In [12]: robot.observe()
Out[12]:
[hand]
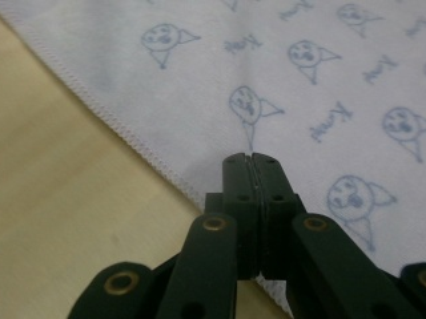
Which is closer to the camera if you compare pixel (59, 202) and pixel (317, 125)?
pixel (59, 202)
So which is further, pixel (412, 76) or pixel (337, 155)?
pixel (412, 76)
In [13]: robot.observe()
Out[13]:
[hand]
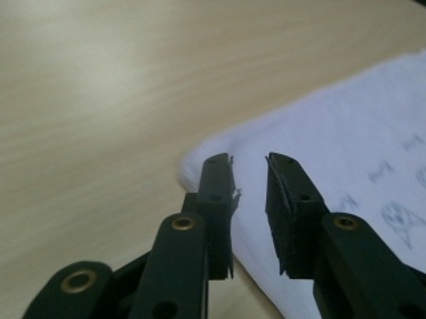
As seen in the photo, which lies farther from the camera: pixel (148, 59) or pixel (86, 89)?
pixel (148, 59)
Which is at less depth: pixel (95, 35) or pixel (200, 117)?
pixel (200, 117)
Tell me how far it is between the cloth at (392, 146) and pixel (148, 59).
22.1cm
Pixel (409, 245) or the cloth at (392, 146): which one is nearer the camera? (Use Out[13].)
pixel (409, 245)
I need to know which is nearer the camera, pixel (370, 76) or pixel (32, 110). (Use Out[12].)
pixel (32, 110)
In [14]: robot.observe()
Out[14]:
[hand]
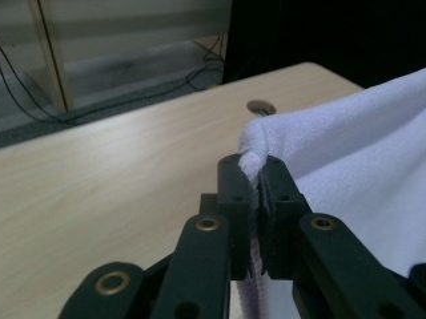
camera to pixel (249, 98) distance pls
48.8cm
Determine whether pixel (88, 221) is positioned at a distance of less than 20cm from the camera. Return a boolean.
false
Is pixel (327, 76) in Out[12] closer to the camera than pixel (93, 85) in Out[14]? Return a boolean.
true
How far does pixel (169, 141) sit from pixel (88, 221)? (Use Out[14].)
14.6cm
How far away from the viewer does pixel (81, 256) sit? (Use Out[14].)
25.6cm
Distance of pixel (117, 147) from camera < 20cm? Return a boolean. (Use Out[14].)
false
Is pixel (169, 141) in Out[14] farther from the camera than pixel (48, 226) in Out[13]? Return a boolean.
true
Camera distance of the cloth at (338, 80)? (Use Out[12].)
17.8cm
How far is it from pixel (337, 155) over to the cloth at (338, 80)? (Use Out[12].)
5.3cm
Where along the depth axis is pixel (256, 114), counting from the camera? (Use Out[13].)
23.2cm
